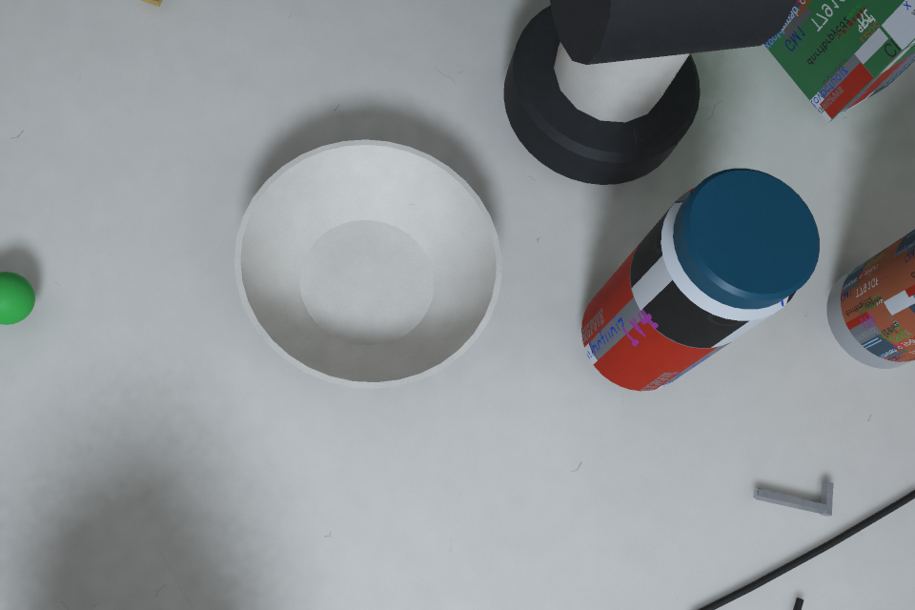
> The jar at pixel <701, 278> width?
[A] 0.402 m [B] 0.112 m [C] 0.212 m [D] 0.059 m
[D] 0.059 m
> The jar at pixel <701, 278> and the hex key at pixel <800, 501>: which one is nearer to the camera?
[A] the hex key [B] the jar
[B] the jar
